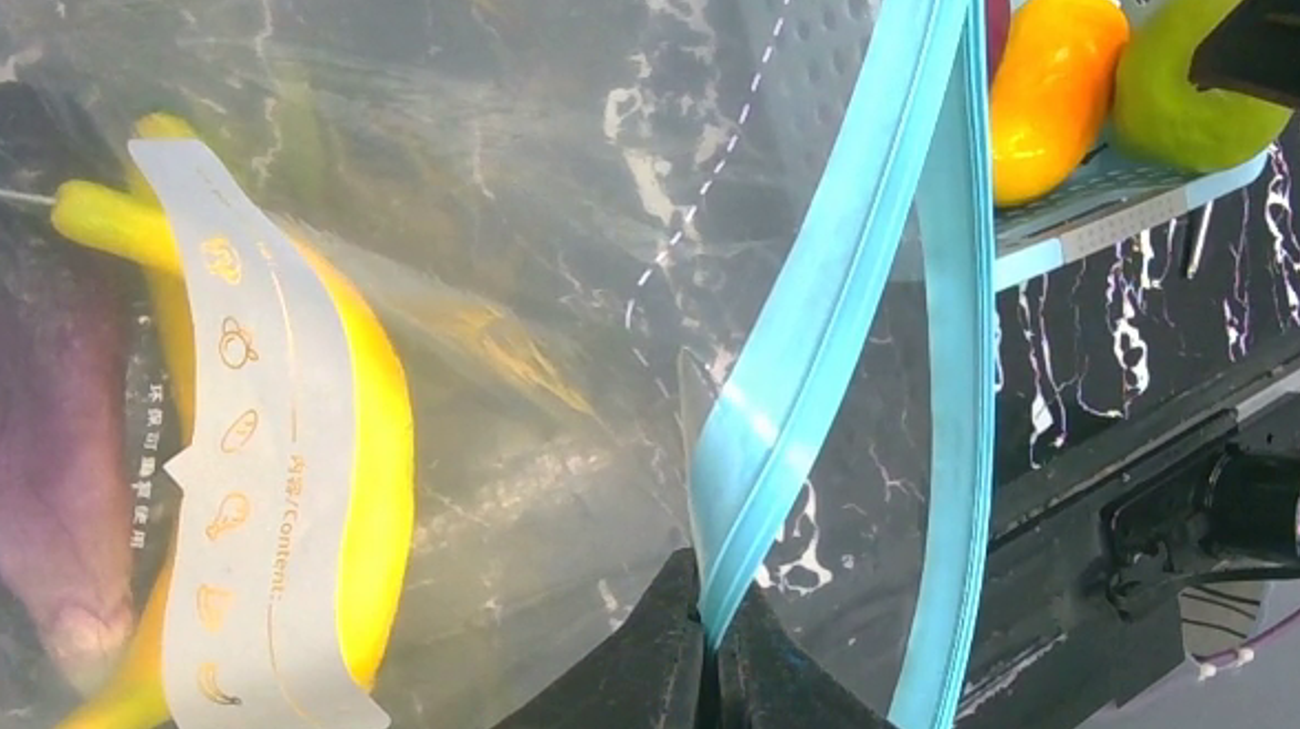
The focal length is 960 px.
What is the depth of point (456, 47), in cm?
31.5
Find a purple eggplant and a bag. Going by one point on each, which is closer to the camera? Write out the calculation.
Purple eggplant: pixel (25, 420), depth ≈ 26.1 cm
Bag: pixel (556, 206), depth ≈ 33.8 cm
Comparison: 26.1 < 33.8
Closer: purple eggplant
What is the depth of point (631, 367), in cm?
35.9
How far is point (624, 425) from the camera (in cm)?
35.9
